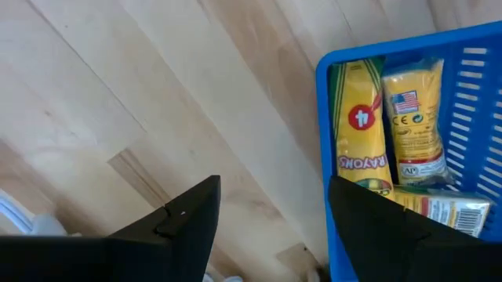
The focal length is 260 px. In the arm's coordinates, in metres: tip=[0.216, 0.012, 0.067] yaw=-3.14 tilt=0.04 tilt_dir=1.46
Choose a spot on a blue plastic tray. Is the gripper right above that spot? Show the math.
Blue plastic tray: at (473, 50)
Going straight down, the gripper lands at: (266, 124)
Error right in the image ≈ 0.118 m
Error up in the image ≈ 0.052 m
Image right, in the arm's axes = (cos(yaw), sin(yaw)) = (cos(-3.14), sin(-3.14)) = (-1.000, -0.002)
Image up, in the arm's axes = (-sin(yaw), cos(yaw)) = (0.002, -1.000)
Move = error right × image right + error up × image up = 0.118 × (-1.000, -0.002) + 0.052 × (0.002, -1.000) = (-0.118, -0.052) m
Target = tip + move = (0.216, 0.012) + (-0.118, -0.052) = (0.098, -0.040) m
Length of the move = √((-0.118)² + (-0.052)²) = 0.129 m
Lined up (within 0.02 m)? 0.129 ≥ 0.02, so no
